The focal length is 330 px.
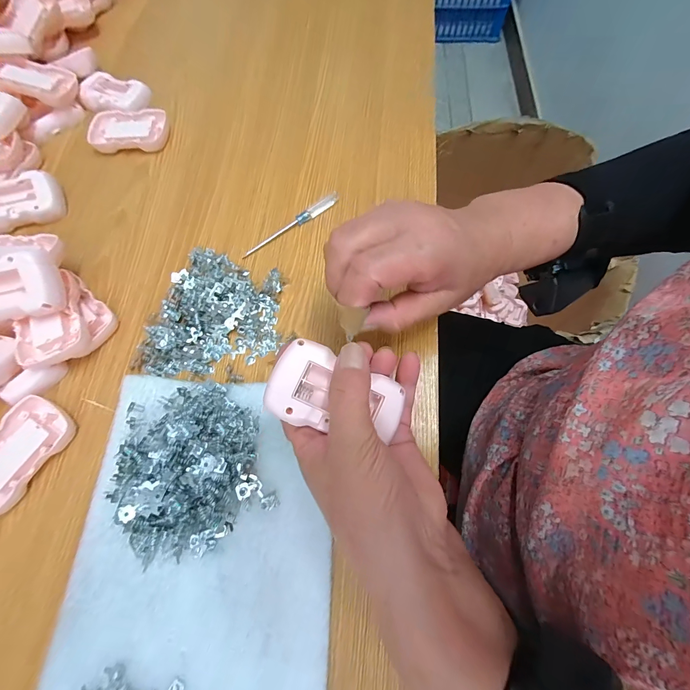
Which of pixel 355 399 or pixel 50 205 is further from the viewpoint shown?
pixel 50 205

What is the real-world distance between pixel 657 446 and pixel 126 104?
616 millimetres

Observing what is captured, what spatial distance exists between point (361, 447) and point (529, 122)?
995 mm

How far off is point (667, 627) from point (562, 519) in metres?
0.070

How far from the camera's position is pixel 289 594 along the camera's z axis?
233mm

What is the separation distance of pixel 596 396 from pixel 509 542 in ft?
0.465

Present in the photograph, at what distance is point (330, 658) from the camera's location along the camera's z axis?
228 millimetres

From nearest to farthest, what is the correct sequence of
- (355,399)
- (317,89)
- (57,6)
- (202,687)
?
(355,399)
(202,687)
(57,6)
(317,89)

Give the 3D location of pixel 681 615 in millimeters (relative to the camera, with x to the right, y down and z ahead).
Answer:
(163, 131, 162)

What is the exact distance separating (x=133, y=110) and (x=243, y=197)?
0.655 ft

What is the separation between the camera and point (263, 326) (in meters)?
0.311

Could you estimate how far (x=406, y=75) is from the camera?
1023mm

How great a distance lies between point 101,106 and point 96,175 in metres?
0.106

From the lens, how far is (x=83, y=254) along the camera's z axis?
1.178ft

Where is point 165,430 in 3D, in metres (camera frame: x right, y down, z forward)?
(-0.141, 0.067, 0.261)

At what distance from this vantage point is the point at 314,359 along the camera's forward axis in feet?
0.679

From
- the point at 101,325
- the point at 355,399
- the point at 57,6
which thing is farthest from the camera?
the point at 57,6

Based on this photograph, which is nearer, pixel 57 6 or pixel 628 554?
pixel 628 554

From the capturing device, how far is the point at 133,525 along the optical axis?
0.780 feet

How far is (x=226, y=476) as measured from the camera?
24.6 cm

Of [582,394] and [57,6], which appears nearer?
[582,394]

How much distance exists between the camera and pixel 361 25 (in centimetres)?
84.0

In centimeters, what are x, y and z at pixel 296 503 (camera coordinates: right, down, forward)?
(-3.6, 11.9, 25.1)
